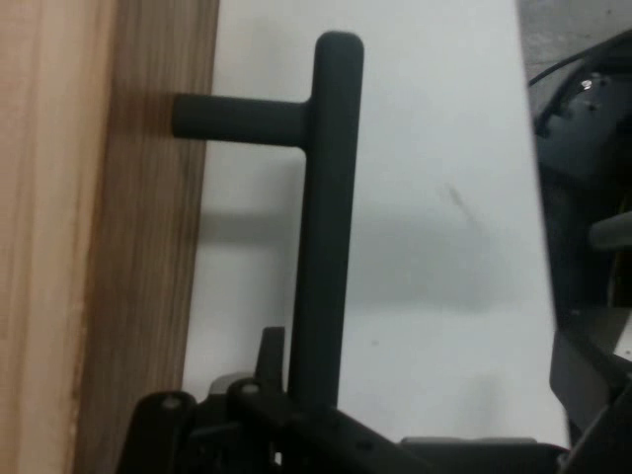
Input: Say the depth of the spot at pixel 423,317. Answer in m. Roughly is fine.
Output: 0.25 m
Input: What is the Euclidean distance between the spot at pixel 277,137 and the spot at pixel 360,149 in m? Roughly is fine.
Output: 0.11 m
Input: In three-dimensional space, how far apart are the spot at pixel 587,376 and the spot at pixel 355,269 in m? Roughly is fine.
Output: 0.12 m
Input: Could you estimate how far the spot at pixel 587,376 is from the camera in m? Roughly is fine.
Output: 0.15 m
